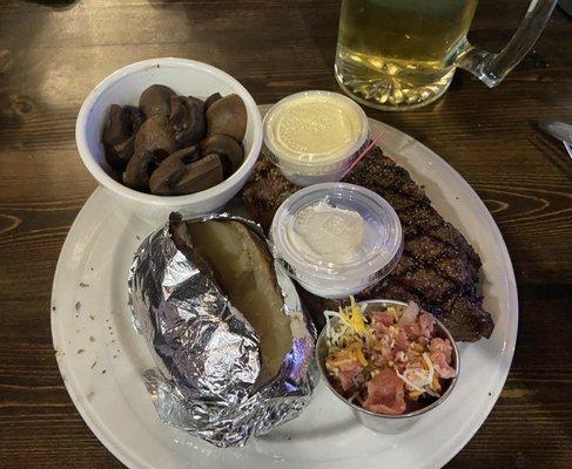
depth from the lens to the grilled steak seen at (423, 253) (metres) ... 0.518
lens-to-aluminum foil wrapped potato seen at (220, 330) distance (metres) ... 0.480
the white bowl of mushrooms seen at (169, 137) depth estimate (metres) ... 0.534
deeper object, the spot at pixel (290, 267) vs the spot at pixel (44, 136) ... spot at pixel (44, 136)
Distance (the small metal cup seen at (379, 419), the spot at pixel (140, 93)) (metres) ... 0.248
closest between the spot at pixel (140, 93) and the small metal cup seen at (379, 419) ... small metal cup seen at (379, 419)
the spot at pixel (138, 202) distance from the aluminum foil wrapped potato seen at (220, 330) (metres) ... 0.091
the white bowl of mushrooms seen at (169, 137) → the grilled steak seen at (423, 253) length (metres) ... 0.159
